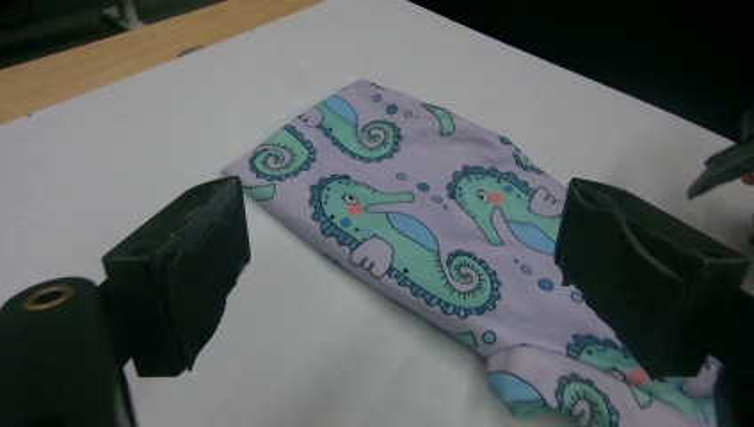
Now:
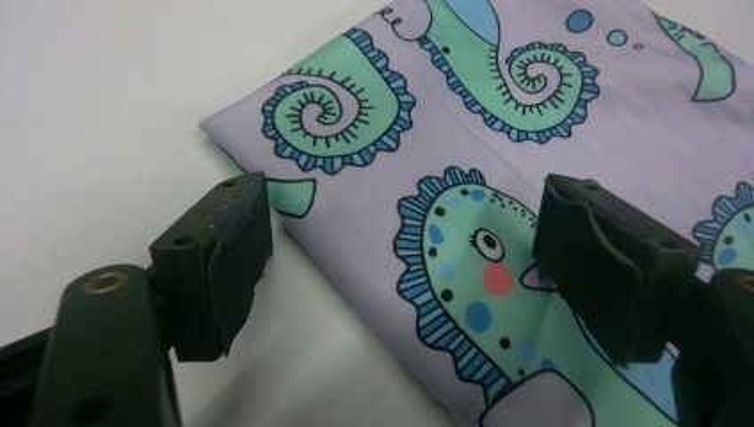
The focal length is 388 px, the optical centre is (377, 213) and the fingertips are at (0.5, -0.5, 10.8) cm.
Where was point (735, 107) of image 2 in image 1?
[457, 135]
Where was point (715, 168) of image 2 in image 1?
[454, 161]
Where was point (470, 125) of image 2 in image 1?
[344, 158]
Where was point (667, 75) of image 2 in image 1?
[428, 126]
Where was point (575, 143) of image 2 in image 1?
[394, 160]
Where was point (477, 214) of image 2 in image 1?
[346, 189]
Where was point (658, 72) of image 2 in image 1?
[425, 125]
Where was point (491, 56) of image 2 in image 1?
[354, 129]
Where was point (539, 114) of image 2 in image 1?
[377, 151]
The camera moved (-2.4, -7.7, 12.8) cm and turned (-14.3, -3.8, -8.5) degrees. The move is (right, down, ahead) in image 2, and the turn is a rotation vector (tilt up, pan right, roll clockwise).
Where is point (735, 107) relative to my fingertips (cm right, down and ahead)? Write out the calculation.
Same point in image 1: (457, 135)
Lens distortion: small
With the camera's turn undone = (457, 135) rotated by (14.3, 3.8, 8.5) degrees = (512, 41)
Disparity in x = 512 − 735 = -223 px
Pixels from centre = 512 − 377 = 135 px
Depth = (focal length × move right − pixels from centre × move ahead) ÷ disparity = (388 × (-2.4) − 135 × 12.8) ÷ (-223) = (-931.2 − 1728) ÷ (-223) = -2659.2 ÷ (-223) = 11.9 cm
Right of the camera = (x − centre x) × depth ÷ focal length = (735 − 377) × 11.9 ÷ 388 = 11.0 cm
Down from the camera = (y − centre y) × depth ÷ focal length = (107 − 213) × 11.9 ÷ 388 = -3.3 cm
From the fingertips = (right, down, depth) − fingertips = (11.0, -3.3, 11.9) − (0.5, -0.5, 10.8) = (10.5, -2.8, 1.1) cm
If I closed now, would that point be between the fingertips? no
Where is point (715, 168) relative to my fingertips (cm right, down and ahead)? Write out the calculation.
Same point in image 1: (454, 161)
Lens distortion: small
With the camera's turn undone = (454, 161) rotated by (14.3, 3.8, 8.5) degrees = (502, 71)
Disparity in x = 502 − 715 = -213 px
Pixels from centre = 502 − 377 = 125 px
Depth = (focal length × move right − pixels from centre × move ahead) ÷ disparity = (388 × (-2.4) − 125 × 12.8) ÷ (-213) = (-931.2 − 1600) ÷ (-213) = -2531.2 ÷ (-213) = 11.9 cm
Right of the camera = (x − centre x) × depth ÷ focal length = (715 − 377) × 11.9 ÷ 388 = 10.4 cm
Down from the camera = (y − centre y) × depth ÷ focal length = (168 − 213) × 11.9 ÷ 388 = -1.4 cm
From the fingertips = (right, down, depth) − fingertips = (10.4, -1.4, 11.9) − (0.5, -0.5, 10.8) = (9.9, -0.9, 1.1) cm
If I closed now, would that point be between the fingertips? no
